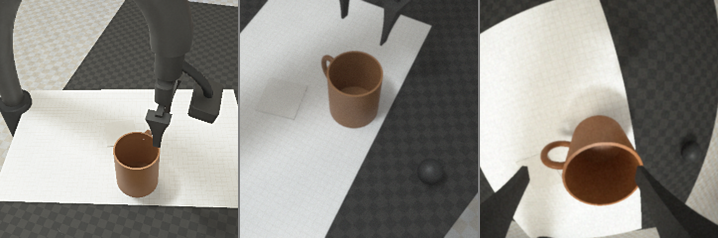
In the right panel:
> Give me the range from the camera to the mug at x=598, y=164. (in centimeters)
25.8
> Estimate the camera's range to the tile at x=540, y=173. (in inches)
10.4
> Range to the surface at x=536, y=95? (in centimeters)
22.7
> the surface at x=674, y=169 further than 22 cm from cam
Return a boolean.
true
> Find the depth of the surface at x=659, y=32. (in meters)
0.211
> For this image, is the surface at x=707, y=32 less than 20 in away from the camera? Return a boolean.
true
